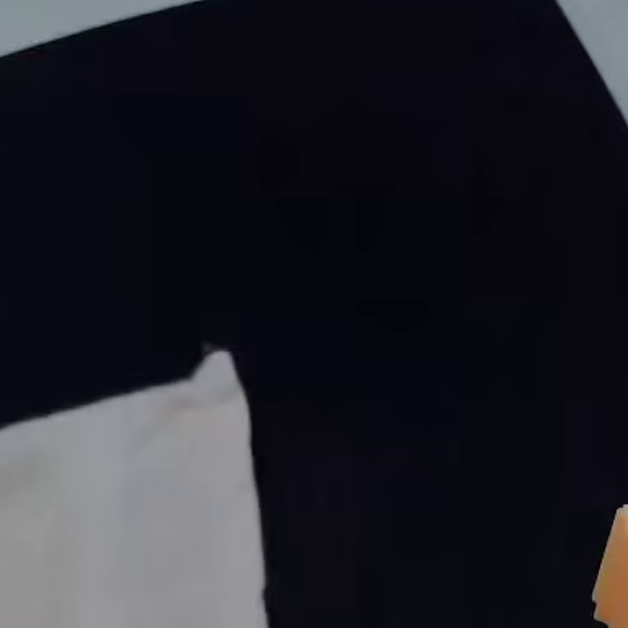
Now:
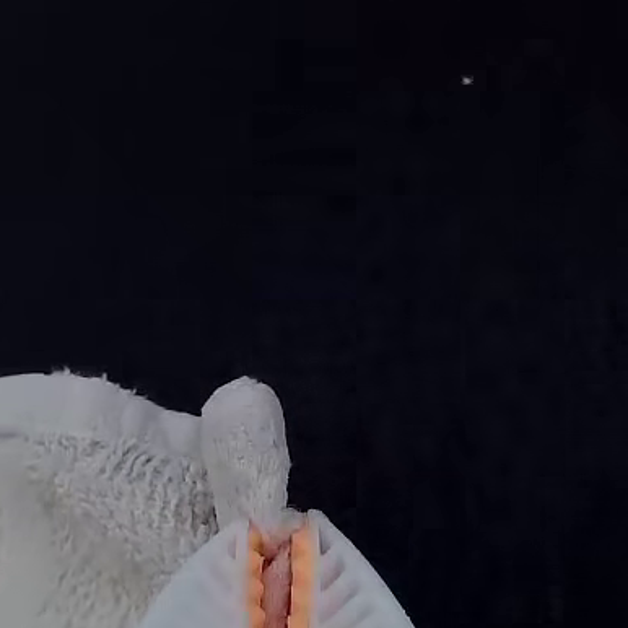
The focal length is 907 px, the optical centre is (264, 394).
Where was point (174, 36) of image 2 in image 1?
[19, 334]
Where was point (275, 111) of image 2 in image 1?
[91, 384]
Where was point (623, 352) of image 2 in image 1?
[311, 498]
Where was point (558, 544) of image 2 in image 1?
[285, 606]
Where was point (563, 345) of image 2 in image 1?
[275, 501]
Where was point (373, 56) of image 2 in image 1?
[149, 341]
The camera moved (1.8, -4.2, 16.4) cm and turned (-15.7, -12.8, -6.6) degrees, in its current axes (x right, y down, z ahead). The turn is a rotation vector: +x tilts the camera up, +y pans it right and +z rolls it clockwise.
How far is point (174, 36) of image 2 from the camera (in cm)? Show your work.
Match in image 1: (19, 334)
Lens distortion: too large to triangulate
Depth by eye ≈ 30.7 cm
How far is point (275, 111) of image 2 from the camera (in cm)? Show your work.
Match in image 1: (91, 384)
Lens distortion: too large to triangulate
Depth by eye ≈ 27.3 cm
